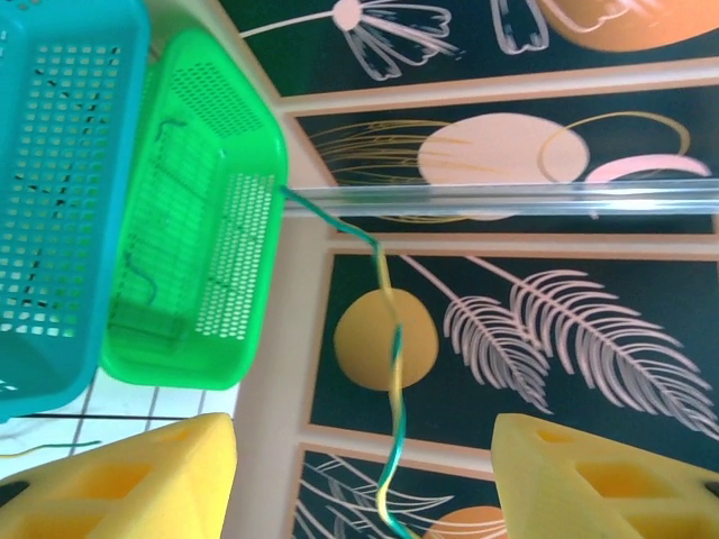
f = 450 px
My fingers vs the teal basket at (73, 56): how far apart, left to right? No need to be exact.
251 millimetres to the left to line up with the teal basket at (73, 56).
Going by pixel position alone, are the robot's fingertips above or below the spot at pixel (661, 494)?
The robot's fingertips appear above the spot at pixel (661, 494) in the photo.
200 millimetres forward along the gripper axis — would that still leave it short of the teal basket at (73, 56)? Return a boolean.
true
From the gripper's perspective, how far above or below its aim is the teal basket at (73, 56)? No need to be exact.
Around 70 millimetres up, I think.
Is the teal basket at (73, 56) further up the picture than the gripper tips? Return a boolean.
True.
